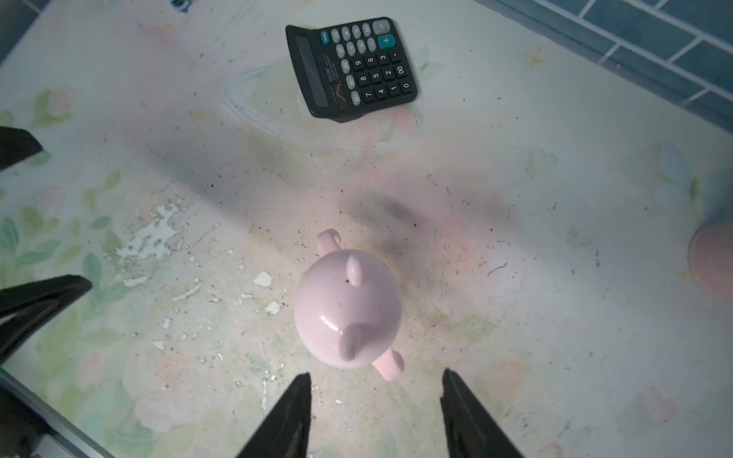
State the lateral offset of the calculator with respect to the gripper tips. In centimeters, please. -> left: 2.2 cm
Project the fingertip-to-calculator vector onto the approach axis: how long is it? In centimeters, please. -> around 32.0 cm
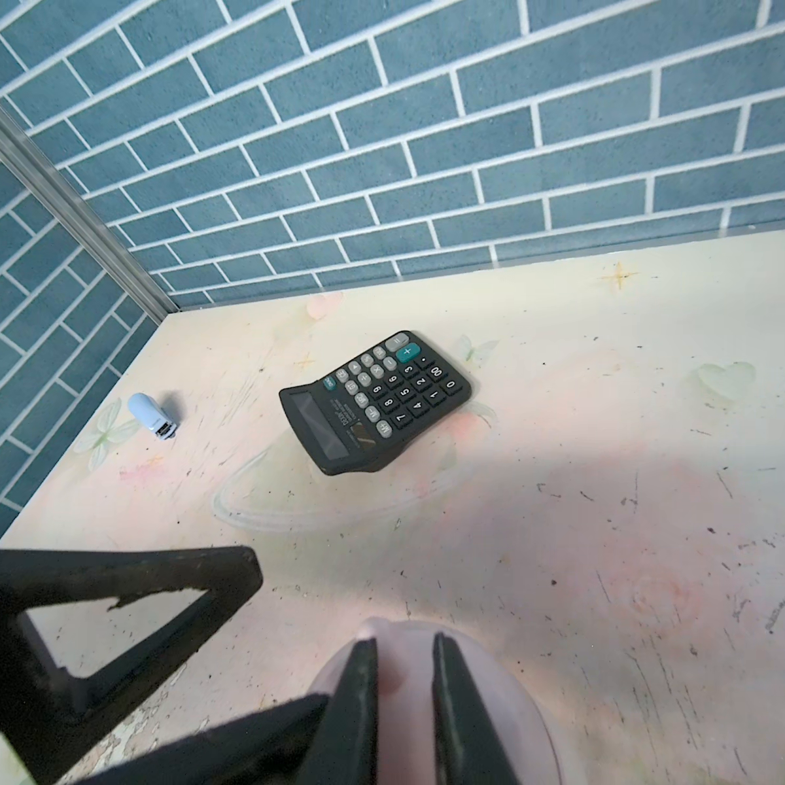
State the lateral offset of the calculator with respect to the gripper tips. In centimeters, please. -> left: 3.6 cm
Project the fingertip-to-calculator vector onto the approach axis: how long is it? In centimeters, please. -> around 27.4 cm
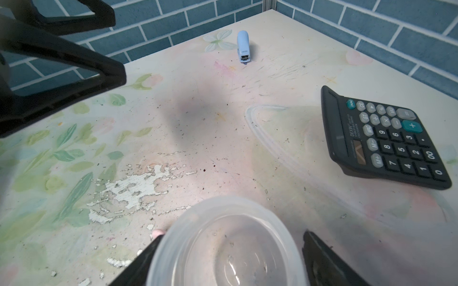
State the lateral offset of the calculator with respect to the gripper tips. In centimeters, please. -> right: 18.5 cm
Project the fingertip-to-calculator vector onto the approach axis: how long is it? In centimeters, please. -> around 12.4 cm
